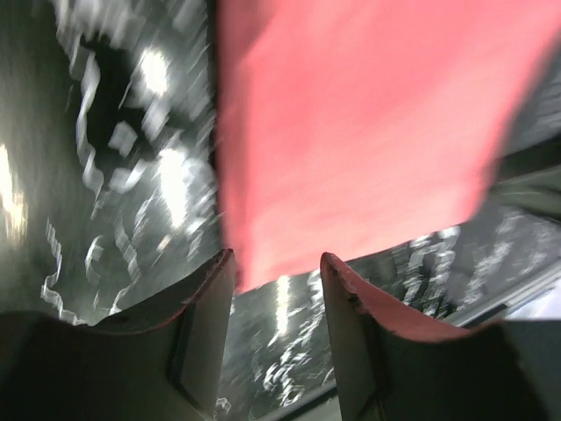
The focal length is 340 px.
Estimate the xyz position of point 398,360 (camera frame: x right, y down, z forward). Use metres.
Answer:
(0.019, 0.024, 0.055)

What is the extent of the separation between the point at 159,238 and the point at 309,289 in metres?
0.15

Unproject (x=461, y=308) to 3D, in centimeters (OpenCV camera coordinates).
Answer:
(27.4, 14.4, 51.8)

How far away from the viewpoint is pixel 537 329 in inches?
1.31

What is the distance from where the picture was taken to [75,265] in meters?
0.19

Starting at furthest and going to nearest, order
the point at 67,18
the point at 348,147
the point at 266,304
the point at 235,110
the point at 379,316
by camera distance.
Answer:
the point at 266,304, the point at 348,147, the point at 235,110, the point at 67,18, the point at 379,316

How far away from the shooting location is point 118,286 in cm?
21.0

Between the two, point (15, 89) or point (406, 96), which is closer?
point (15, 89)

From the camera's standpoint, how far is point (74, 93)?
0.505 feet

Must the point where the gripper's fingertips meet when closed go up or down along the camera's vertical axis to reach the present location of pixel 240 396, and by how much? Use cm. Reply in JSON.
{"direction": "down", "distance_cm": 15.9}

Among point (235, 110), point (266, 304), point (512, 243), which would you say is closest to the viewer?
point (235, 110)

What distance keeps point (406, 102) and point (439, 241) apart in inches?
8.11

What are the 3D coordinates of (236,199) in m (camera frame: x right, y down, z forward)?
(-0.029, -0.009, 0.218)

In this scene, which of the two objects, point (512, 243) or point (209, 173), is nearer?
point (209, 173)

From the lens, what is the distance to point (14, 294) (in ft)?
0.60

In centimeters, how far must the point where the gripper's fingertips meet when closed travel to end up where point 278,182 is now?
8.1

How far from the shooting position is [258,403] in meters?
0.35

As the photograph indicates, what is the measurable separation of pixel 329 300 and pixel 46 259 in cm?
15.3

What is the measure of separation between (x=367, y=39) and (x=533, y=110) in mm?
264

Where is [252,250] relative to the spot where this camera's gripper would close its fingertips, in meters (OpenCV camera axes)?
(-0.018, 0.006, 0.088)

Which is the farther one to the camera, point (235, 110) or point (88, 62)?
point (235, 110)

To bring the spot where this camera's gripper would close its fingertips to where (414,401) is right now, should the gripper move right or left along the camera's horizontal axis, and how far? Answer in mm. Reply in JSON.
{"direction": "right", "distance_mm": 24}

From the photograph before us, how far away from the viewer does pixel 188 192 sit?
0.20 m

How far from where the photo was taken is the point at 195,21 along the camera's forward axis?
0.540ft

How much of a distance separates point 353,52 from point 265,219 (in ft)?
0.38

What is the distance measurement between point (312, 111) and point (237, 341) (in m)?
0.20

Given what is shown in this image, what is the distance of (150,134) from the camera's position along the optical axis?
179 millimetres
